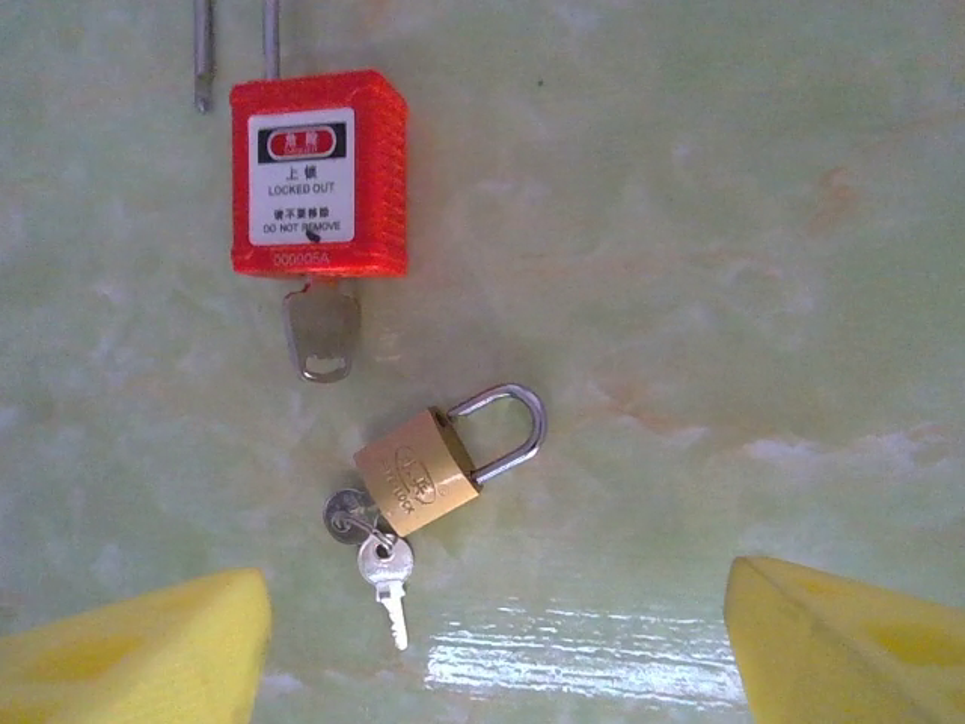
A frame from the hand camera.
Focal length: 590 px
Compute the position of the label relative to the camera in cm. Axis convention: x right, y down, z forward.

(-4.3, -4.9, 13.6)

Please provide the camera-relative position of the key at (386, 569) as an (x, y, z) triple in cm, using the convention x right, y down, z forward.

(-2.7, 5.6, 15.9)

In cm, what is the displacement from the camera's optical center to the small brass padlock? Use the axes x right, y down, z forward.

(-1.6, 2.7, 14.4)

